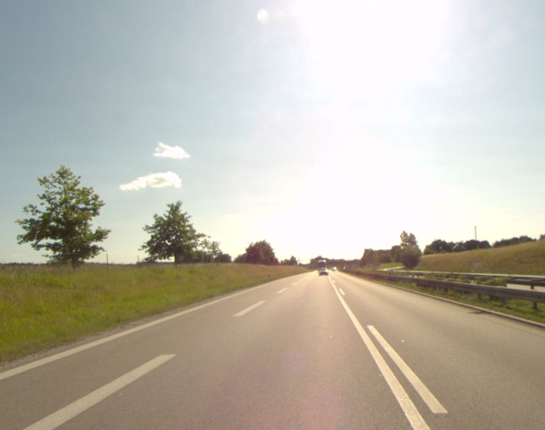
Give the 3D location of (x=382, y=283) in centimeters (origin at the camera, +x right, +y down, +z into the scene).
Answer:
(922, 570, 3186)

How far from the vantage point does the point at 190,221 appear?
50899 millimetres

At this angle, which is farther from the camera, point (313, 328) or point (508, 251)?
point (508, 251)

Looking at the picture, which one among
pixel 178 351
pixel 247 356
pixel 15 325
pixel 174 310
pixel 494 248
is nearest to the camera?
pixel 247 356

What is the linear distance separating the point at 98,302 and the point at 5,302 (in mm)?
4207

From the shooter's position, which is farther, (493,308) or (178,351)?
(493,308)

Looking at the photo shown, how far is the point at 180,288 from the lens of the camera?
28321 millimetres

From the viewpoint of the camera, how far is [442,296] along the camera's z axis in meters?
16.8

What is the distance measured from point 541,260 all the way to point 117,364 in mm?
50392

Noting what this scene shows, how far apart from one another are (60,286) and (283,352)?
14.9 m

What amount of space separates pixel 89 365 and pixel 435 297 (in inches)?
574

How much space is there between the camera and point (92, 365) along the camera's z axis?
7.34 meters

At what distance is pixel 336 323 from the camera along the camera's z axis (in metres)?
11.0

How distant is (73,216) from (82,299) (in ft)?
37.5

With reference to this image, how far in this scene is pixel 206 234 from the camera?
49.9 m

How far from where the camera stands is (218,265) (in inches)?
2191

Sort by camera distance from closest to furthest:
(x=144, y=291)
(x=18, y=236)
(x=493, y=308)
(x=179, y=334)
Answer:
(x=179, y=334) → (x=493, y=308) → (x=144, y=291) → (x=18, y=236)

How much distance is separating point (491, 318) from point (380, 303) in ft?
19.2

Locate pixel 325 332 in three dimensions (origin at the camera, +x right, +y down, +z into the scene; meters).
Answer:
(1.36, 2.93, 9.56)

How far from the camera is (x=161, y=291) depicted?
2506 cm

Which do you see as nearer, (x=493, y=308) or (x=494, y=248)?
(x=493, y=308)

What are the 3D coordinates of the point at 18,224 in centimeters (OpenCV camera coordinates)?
(-1606, 78, 2737)

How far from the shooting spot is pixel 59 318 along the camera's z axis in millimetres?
14359
